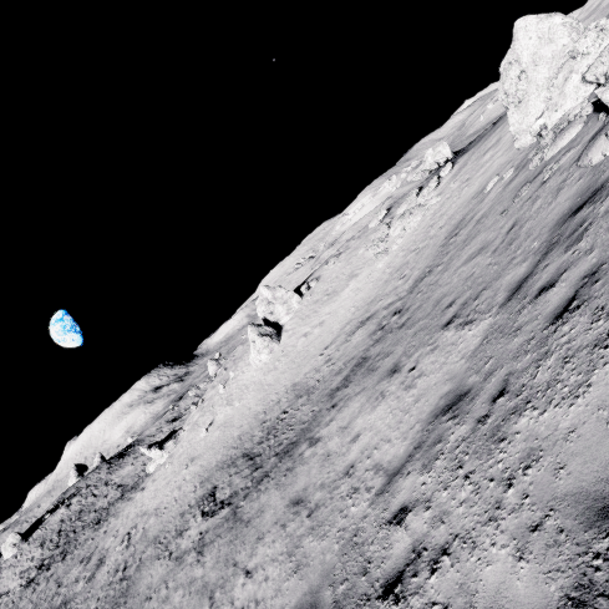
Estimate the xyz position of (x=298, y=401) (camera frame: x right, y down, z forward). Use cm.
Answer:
(-25, 477, 1925)

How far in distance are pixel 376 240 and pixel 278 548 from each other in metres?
19.9

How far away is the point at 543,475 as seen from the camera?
3629 mm

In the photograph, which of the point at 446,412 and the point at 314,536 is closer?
the point at 446,412

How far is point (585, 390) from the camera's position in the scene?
3.77 metres

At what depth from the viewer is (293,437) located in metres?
15.6

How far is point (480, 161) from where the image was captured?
18776 mm

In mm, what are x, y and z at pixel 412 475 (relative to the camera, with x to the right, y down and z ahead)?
(1763, 2770, 6184)

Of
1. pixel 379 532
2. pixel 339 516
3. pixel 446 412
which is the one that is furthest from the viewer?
pixel 339 516

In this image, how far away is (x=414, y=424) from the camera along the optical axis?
24.7 ft

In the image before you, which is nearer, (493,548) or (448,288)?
(493,548)

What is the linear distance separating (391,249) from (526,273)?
16779 mm

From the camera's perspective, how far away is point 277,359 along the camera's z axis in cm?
2797

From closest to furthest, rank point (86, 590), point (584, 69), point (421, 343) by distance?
point (421, 343)
point (584, 69)
point (86, 590)

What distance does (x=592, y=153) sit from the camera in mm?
7273

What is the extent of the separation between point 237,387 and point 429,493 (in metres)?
25.7

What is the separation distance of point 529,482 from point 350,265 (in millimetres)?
24757

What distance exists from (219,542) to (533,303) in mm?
13008

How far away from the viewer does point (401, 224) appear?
79.0 feet

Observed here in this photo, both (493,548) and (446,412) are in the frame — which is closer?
(493,548)

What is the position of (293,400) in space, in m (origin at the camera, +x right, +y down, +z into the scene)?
(-0.51, 4.94, 20.20)

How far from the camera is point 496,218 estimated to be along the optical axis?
11.4 meters

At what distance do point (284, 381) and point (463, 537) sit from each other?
20522 mm
